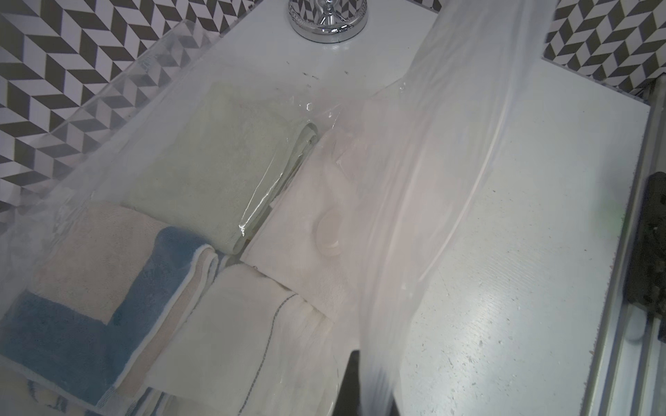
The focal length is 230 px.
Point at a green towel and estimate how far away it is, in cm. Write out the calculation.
Location: (209, 187)
Edge pixels: (180, 227), (270, 100)
Apparent span = √((270 - 180)² + (227 - 100)²) = 156 px
True span ≈ 21.9 cm
Distance from the camera = focal length × true span / apparent span = 230 × 21.9 / 156 = 32.3 cm
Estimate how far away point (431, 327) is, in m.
0.269
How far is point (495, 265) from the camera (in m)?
0.290
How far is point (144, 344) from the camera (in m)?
0.247
